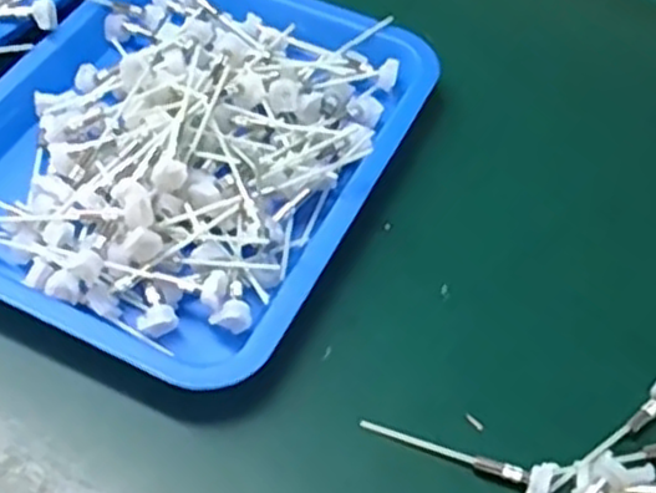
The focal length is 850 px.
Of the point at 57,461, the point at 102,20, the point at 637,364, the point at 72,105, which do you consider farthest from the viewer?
the point at 102,20

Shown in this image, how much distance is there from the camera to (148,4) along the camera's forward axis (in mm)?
563

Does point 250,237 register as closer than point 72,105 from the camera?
Yes

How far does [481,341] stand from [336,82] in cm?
18.4

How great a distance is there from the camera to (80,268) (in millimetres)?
409

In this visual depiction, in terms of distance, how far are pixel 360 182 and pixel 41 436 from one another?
0.685 ft

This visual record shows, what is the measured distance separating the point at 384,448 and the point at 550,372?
0.314 feet

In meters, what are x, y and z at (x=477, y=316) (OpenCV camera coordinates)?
(0.078, 0.037, 0.451)

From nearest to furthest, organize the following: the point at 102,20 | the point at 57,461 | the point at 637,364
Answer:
the point at 57,461
the point at 637,364
the point at 102,20

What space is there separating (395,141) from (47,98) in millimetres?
206

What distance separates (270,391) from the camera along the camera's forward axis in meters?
0.414

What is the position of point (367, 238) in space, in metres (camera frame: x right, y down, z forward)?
(0.022, -0.004, 0.471)

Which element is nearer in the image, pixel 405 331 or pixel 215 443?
pixel 215 443

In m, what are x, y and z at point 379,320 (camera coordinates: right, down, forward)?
(0.026, 0.038, 0.443)

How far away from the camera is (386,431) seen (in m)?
0.404

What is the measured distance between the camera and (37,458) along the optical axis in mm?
381

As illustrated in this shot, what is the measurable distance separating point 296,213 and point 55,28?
19.7 cm

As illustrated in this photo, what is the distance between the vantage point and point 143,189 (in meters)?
0.425

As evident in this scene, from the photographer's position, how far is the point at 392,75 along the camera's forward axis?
0.538m

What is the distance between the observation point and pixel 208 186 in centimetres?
44.2

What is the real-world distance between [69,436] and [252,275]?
11.9 centimetres

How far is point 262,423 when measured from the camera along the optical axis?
405mm

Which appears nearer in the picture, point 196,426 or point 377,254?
point 196,426
